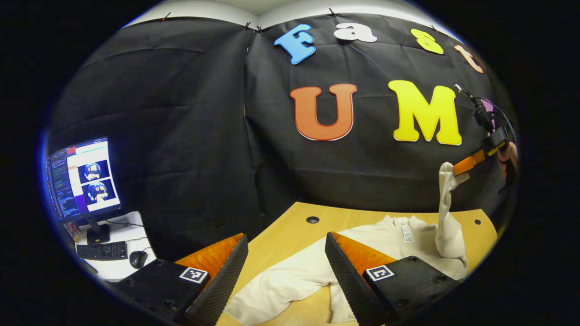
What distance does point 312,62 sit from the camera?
63.4 cm

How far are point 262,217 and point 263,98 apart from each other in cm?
73.3

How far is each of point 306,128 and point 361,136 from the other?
0.249 metres

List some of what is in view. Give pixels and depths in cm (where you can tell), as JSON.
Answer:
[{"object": "keyboard", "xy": [101, 251]}, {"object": "cream garment", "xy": [384, 236], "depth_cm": 38.7}, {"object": "mouse", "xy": [138, 259]}, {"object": "lit monitor", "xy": [83, 178]}, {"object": "wooden table", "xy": [290, 226], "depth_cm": 52.1}]

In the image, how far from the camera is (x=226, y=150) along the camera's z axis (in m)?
0.718

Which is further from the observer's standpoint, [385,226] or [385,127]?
[385,127]

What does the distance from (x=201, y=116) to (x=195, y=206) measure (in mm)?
479

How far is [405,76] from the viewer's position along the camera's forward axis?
43.8cm

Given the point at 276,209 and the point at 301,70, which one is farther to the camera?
the point at 276,209

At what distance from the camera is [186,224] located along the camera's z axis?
60.6 cm

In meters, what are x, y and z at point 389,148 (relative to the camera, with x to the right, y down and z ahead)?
(0.396, -0.072, 0.548)

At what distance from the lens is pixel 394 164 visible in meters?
0.545

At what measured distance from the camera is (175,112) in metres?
0.541

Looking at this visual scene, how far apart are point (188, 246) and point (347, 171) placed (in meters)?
0.899

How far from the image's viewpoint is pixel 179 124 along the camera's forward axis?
0.563m

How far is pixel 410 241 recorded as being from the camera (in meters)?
0.327

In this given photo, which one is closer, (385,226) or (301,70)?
(385,226)

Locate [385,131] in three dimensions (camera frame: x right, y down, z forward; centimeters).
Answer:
(38.1, -14.7, 54.4)
